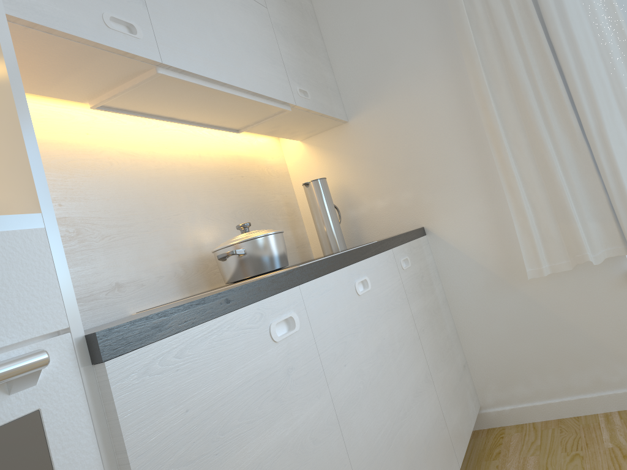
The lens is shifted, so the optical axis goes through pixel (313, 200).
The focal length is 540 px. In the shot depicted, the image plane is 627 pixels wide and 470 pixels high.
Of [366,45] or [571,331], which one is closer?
[571,331]

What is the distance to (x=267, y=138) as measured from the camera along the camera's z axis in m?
2.72

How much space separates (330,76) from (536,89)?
0.94 meters

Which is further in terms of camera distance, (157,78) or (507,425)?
(507,425)

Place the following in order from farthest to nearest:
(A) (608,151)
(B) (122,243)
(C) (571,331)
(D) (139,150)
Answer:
(C) (571,331)
(A) (608,151)
(D) (139,150)
(B) (122,243)

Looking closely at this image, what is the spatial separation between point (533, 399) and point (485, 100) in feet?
4.34

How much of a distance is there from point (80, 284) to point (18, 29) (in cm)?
68

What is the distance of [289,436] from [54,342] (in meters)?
0.53

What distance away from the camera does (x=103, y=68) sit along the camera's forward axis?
1.33 metres

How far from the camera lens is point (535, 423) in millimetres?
2344

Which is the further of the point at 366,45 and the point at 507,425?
the point at 366,45

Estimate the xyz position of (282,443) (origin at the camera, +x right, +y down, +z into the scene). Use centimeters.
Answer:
(-6, 45, 101)

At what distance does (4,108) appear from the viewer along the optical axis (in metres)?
0.74

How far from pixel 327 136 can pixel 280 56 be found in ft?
2.18

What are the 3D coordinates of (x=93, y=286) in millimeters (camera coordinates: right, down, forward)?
(-600, 233, 1477)

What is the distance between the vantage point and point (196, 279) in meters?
1.88

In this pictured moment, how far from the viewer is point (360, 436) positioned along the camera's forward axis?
1.30 m

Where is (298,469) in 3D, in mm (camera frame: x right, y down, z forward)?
(-28, 510, 1028)

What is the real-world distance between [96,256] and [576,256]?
5.89 ft

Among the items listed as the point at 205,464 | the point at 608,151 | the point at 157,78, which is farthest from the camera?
the point at 608,151

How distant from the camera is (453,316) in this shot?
98.4 inches

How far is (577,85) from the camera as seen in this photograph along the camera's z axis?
217cm

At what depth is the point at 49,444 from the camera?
2.07ft
